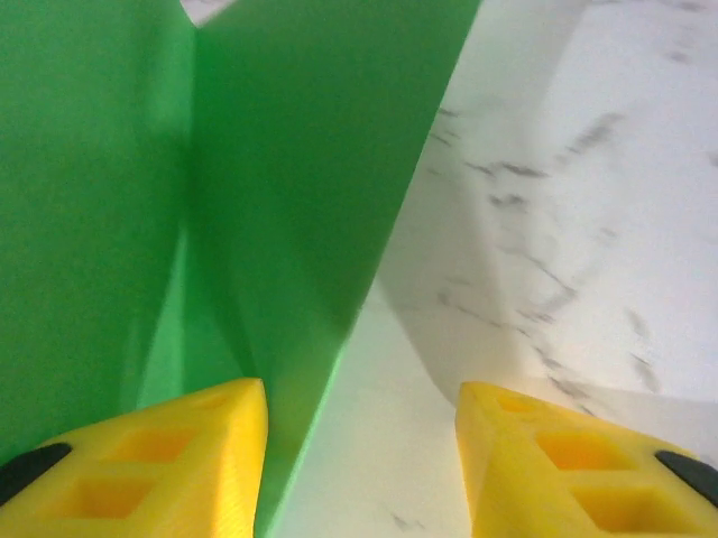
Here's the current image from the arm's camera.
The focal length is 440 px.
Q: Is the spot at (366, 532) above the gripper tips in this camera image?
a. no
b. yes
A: a
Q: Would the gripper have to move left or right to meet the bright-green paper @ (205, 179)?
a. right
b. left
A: b
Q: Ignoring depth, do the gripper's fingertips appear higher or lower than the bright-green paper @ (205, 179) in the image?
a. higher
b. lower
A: b
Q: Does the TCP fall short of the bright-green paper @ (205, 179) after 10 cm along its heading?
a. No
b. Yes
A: a
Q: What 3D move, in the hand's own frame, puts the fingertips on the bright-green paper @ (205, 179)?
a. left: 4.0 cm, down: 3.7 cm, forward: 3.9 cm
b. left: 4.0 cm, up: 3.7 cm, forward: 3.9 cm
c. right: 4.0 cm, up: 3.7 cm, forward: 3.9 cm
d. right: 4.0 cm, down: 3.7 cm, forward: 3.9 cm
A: b
